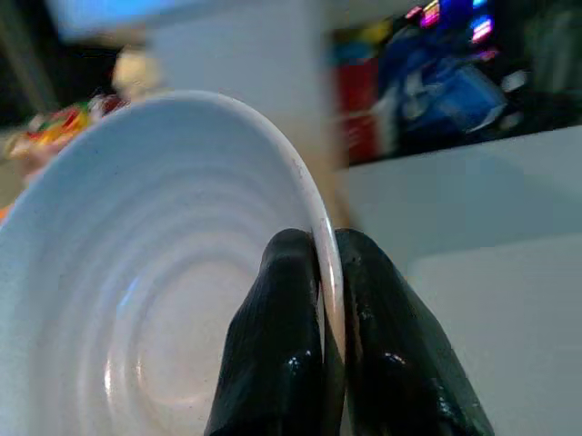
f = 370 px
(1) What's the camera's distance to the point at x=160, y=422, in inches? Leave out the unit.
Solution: 5.0
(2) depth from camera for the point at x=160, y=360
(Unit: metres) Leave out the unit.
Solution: 0.140
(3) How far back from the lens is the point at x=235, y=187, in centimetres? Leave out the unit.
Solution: 13.6
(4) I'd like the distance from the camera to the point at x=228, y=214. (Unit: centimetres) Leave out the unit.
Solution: 14.2
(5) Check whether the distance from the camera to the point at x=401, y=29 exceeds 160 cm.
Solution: No
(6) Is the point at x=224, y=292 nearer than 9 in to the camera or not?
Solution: Yes
